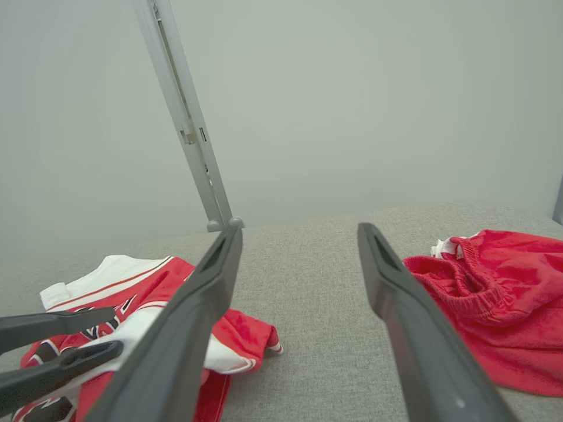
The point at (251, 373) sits 9.5 in from the camera.
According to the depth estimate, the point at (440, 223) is 15.8 in from the camera.
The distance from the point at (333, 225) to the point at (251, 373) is 10.3 in.
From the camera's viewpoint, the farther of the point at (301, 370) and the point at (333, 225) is the point at (333, 225).
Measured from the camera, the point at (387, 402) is 7.9 in away.
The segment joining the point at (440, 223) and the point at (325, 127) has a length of 16.2 in.
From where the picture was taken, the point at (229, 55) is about 26.1 in away.
